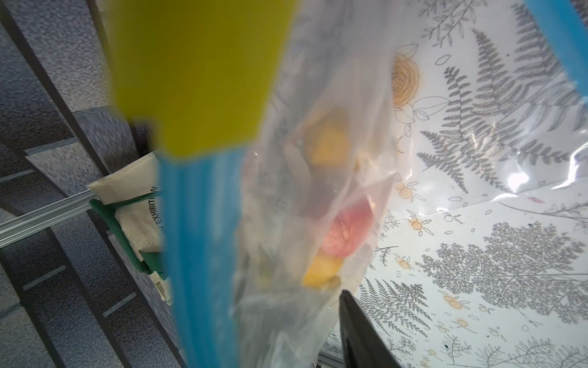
Compute the depth of the spot at pixel [437, 170] in camera coordinates. Give it in cm. Number only.
18.2
Compute the depth of the spot at pixel [372, 25] in camera coordinates. Give it in cm. Number only.
16.7
Compute the depth of the spot at pixel [430, 313] in camera coordinates. Give it in cm. Number only.
25.6
Compute the depth of the spot at pixel [517, 137] in camera coordinates. Give it in cm. Number only.
13.9
Compute the depth of the spot at pixel [478, 15] in camera coordinates. Give it in cm. Number only.
12.8
Compute the depth of the spot at pixel [452, 251] in camera coordinates. Give it in cm. Number only.
20.3
Find the distance between the spot at pixel [397, 77] and the camera. Give it in cm. Number only.
17.2
